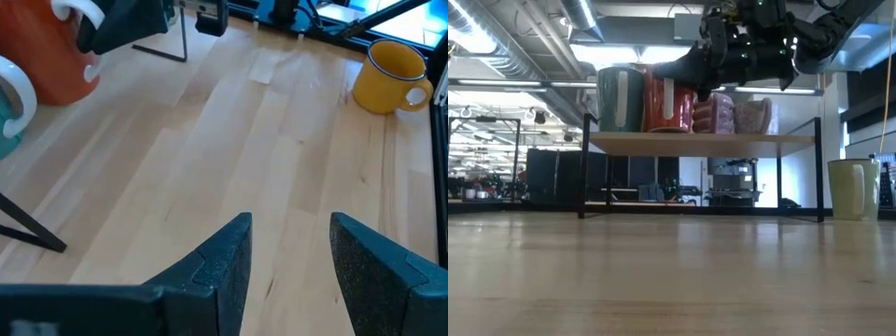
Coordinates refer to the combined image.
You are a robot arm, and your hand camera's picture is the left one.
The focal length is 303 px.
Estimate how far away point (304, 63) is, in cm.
65.4
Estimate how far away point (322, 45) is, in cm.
69.7
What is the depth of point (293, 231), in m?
0.442
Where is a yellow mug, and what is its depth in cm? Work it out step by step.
Pixel: (388, 77)
Edges: (361, 67), (432, 96)
Span in pixels = √((432 − 361)² + (96 − 67)²) = 77 px
Actual span ≈ 13.6 cm
Depth = focal length × actual span ÷ span in pixels = 303 × 13.6 ÷ 77 = 53.5 cm
